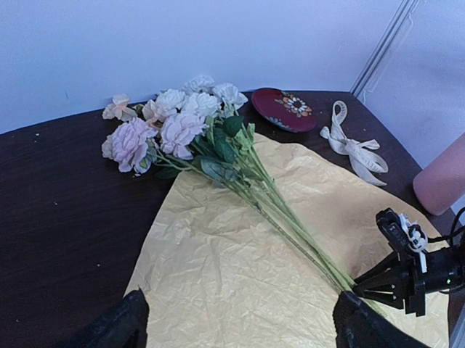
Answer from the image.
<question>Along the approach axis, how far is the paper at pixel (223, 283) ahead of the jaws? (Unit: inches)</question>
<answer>about 5.4 inches</answer>
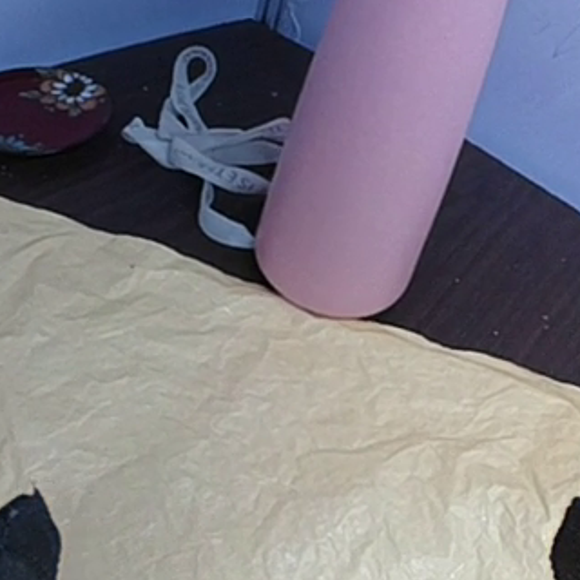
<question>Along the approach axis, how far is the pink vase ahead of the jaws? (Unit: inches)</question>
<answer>about 10.5 inches</answer>
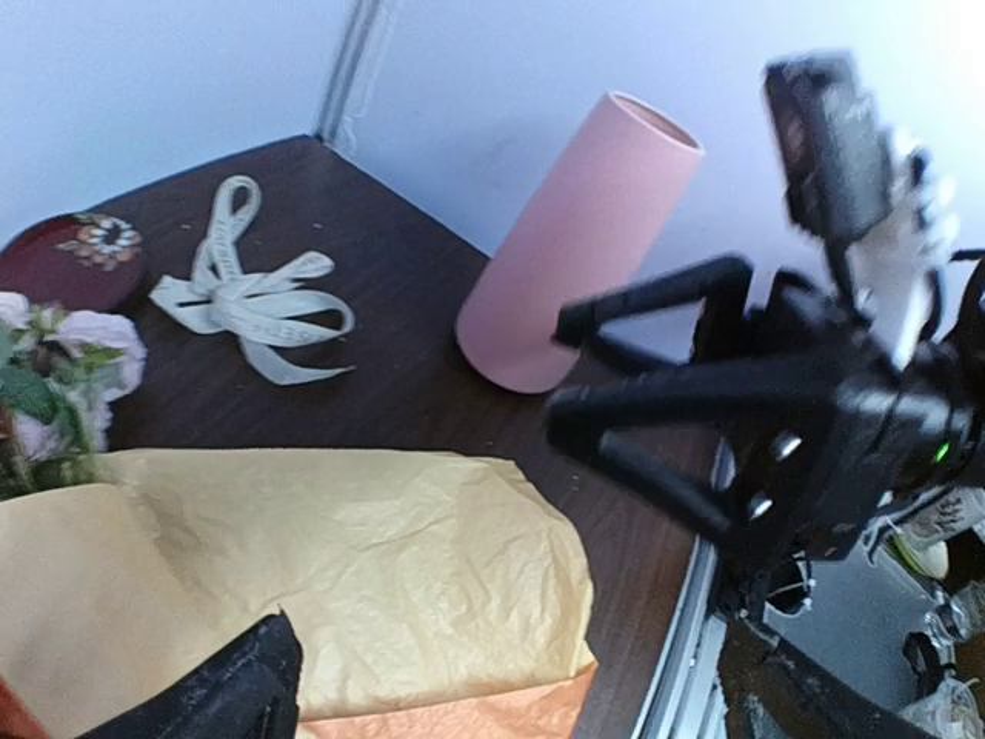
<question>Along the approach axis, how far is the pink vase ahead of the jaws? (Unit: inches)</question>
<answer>about 12.8 inches</answer>
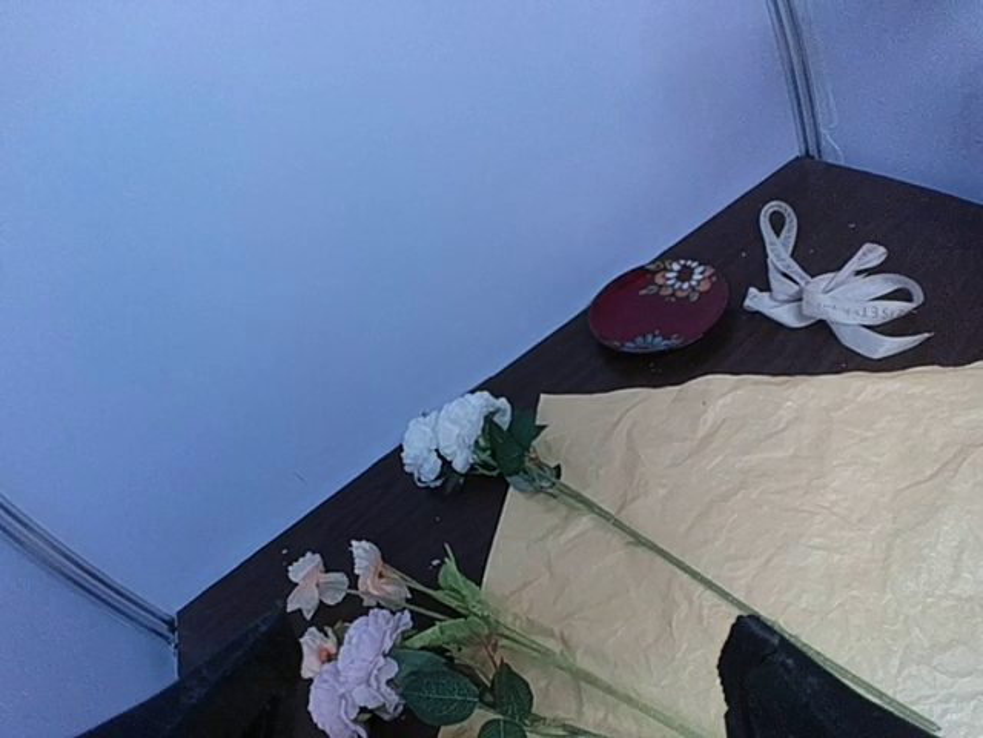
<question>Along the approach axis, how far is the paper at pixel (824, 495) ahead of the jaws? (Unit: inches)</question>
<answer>about 7.8 inches</answer>
